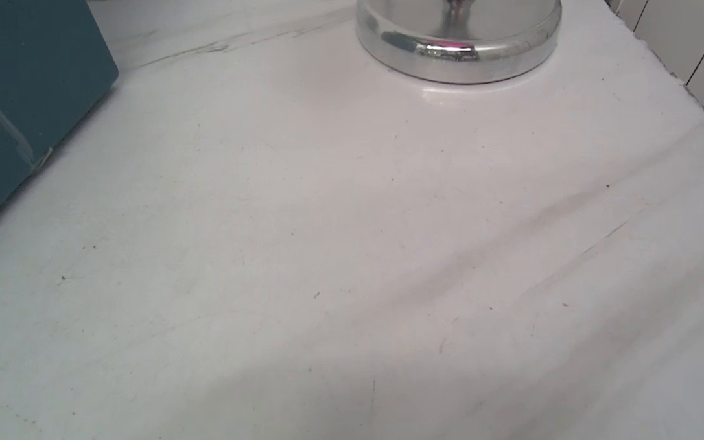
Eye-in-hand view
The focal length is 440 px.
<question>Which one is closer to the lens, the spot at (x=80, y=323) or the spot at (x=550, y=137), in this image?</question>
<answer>spot at (x=80, y=323)</answer>
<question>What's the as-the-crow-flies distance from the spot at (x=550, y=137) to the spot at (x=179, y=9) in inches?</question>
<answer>12.1</answer>
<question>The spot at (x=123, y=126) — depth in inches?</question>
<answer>11.0</answer>
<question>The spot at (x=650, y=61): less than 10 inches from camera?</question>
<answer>no</answer>
